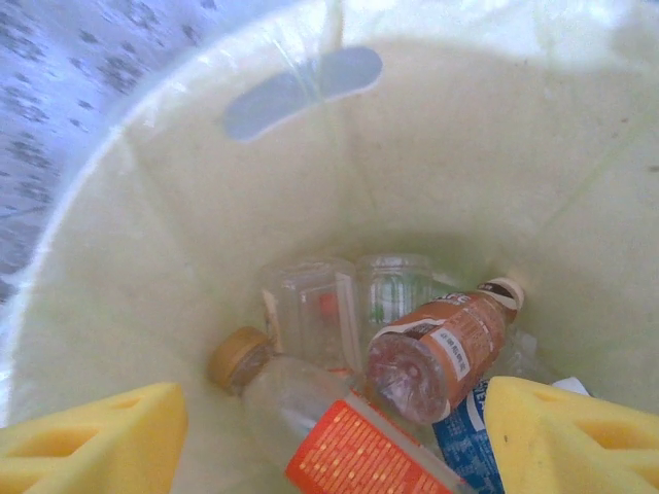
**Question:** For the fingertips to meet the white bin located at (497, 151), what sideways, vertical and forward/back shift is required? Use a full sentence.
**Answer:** The fingertips will meet the white bin after a gripper-frame move of 9.8 cm right, 2.2 cm up and 16.9 cm forward.

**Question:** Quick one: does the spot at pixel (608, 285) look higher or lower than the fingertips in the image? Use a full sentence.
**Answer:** The spot at pixel (608, 285) is higher in the image.

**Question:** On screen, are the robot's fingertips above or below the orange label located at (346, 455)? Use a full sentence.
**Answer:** In the image, the robot's fingertips are above the orange label located at (346, 455).

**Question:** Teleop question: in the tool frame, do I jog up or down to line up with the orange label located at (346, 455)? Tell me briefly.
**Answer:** It's down.

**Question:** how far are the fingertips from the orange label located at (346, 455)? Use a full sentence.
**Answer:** From the fingertips, the distance to the orange label located at (346, 455) comes to 12.4 cm.

